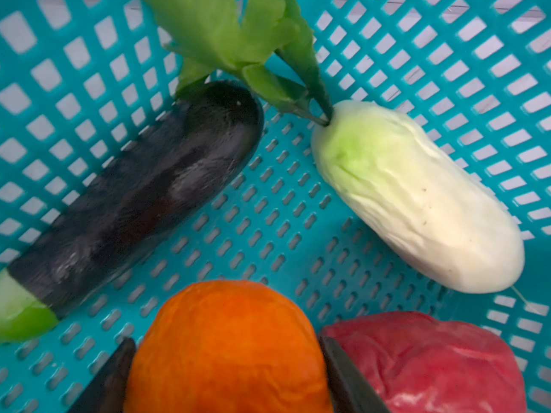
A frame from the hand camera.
The spot at [385, 324] is at a depth of fourteen centimetres.
The camera depth at the spot at [366, 175] is fourteen centimetres.
Between the spot at [308, 148] and the spot at [265, 23], the one that comes first in depth is the spot at [265, 23].
The camera is separated from the spot at [481, 122] by sixteen centimetres.
Of the spot at [444, 183] and the spot at [22, 14], the one nearer the lens is the spot at [22, 14].
The real-world distance between the spot at [366, 175] and the spot at [265, 23] is approximately eight centimetres.
